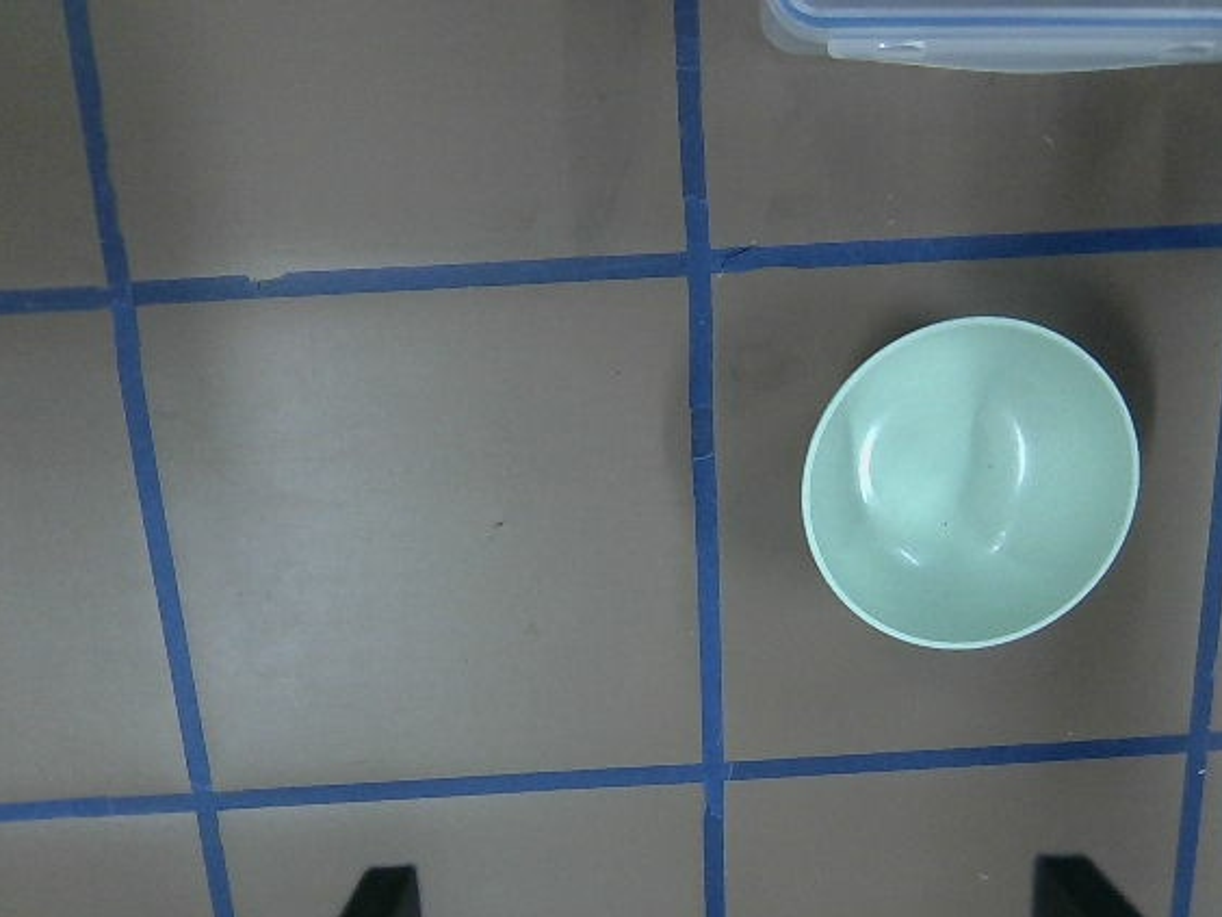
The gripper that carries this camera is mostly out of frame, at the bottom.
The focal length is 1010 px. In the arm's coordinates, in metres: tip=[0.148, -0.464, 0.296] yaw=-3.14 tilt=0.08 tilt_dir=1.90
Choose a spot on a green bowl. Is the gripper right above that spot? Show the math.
Green bowl: pixel (971, 482)
Going straight down, the gripper lands at: (657, 527)
Offset right in the image ≈ 0.141 m
Offset up in the image ≈ 0.018 m
Image right, in the arm's axes = (cos(yaw), sin(yaw)) = (cos(-3.14), sin(-3.14)) = (-1.000, -0.002)
Image up, in the arm's axes = (-sin(yaw), cos(yaw)) = (0.002, -1.000)
Move = offset right · image right + offset up · image up = 0.141 · (-1.000, -0.002) + 0.018 · (0.002, -1.000) = (-0.141, -0.018) m
Target = tip + move = (0.148, -0.464) + (-0.141, -0.018) = (0.007, -0.482) m
Length of the move = √((-0.141)² + (-0.018)²) = 0.142 m
Lined up (within 0.02 m)? 0.142 ≥ 0.02, so no
